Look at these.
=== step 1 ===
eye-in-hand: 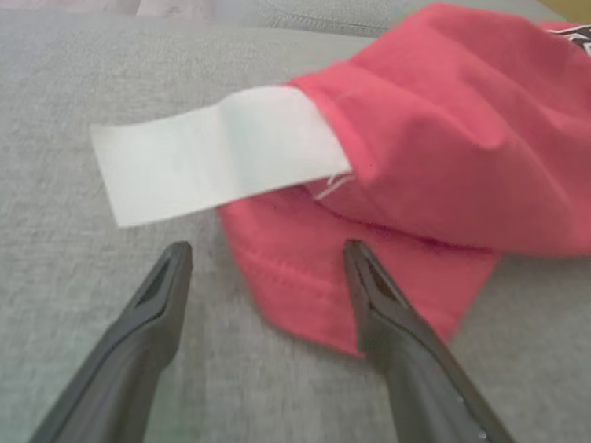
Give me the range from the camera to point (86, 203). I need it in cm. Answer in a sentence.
It's 12 cm away.

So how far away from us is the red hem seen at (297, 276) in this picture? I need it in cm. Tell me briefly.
Roughly 11 cm from the viewpoint.

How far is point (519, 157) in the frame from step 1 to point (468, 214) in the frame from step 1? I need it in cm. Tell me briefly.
approx 2 cm

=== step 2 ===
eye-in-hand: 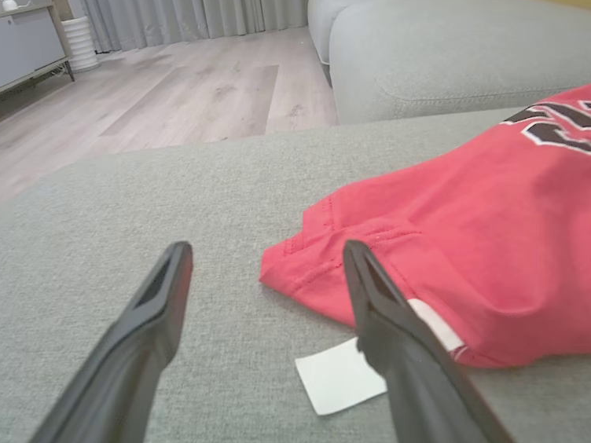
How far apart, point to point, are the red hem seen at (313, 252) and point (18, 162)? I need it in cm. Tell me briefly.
Around 165 cm.

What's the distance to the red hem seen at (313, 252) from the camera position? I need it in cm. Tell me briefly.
19 cm from the camera.

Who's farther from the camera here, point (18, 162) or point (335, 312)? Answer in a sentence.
Point (18, 162) is the farther one.

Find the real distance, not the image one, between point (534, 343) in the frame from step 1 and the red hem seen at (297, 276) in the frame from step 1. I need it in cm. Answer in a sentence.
That's roughly 7 cm.

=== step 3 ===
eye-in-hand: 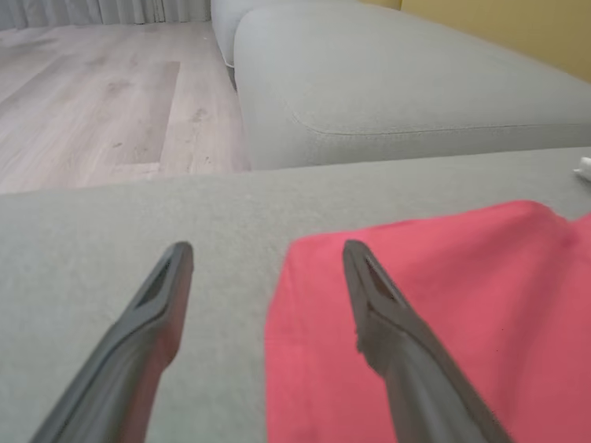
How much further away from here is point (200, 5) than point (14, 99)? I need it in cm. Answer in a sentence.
Point (200, 5) is farther by 154 cm.

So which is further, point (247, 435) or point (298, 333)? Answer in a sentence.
I'd go with point (298, 333).

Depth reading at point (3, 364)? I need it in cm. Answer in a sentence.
I'd estimate 16 cm.

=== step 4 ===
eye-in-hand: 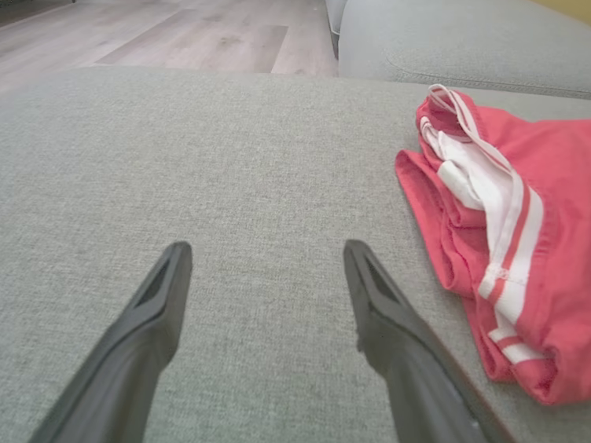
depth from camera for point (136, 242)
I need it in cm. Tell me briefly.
Maybe 19 cm.

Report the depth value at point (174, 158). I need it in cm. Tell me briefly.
Estimated at 25 cm.

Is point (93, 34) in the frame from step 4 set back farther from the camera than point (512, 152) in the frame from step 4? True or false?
True

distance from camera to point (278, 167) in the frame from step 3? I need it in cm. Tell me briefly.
Looks like 55 cm.

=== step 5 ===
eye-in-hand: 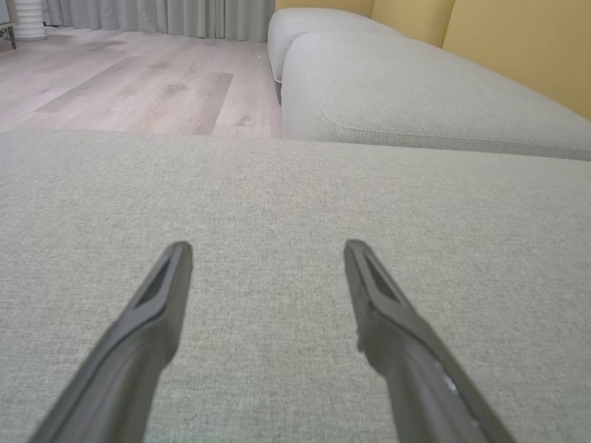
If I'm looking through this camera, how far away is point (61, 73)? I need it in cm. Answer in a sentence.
It's 194 cm away.

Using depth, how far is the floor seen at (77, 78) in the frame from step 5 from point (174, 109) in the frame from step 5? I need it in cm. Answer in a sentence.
The distance is about 69 cm.

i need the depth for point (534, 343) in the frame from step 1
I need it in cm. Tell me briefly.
About 12 cm.

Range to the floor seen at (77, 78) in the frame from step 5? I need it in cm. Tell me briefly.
Looks like 186 cm.

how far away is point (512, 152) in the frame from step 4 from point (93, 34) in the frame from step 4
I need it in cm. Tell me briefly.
Straight line: 216 cm.

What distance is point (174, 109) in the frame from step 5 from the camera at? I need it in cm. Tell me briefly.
Depth: 161 cm.

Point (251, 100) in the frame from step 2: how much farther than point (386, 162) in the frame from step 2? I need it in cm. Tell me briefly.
Around 142 cm, I think.

